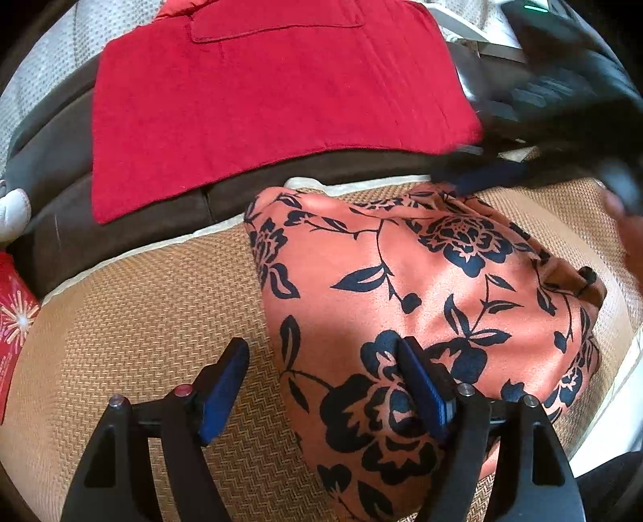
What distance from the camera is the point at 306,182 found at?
37.9 centimetres

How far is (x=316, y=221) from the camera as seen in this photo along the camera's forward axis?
6.82 inches

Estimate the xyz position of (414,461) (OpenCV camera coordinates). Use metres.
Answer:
(0.036, 0.071, 0.069)

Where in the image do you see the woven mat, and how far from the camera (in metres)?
(120, 321), 0.212 metres

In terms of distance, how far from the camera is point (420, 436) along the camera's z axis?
7.5cm

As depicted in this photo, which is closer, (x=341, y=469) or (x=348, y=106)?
(x=341, y=469)

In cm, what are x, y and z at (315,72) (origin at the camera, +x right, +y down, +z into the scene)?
(-0.8, -38.2, 35.1)

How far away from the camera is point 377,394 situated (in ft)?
0.303

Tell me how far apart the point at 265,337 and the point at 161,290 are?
0.484 ft

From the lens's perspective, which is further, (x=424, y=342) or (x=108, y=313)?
(x=108, y=313)

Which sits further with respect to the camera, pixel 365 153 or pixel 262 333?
pixel 365 153

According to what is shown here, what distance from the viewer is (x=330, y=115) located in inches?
15.00

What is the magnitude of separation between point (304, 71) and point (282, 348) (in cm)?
47.3

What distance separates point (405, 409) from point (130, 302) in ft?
0.986

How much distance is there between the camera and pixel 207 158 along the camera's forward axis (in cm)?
35.1

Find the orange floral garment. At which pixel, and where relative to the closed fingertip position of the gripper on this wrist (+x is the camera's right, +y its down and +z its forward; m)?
(402,289), offset (0.045, -0.027, 0.000)

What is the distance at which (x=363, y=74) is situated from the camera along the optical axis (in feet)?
1.225

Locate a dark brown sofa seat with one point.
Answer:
(52, 160)

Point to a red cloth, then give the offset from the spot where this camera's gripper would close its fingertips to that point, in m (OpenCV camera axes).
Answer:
(261, 100), offset (-0.100, -0.338, 0.215)

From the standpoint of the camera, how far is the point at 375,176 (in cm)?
43.8

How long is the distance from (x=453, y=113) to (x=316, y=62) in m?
0.343
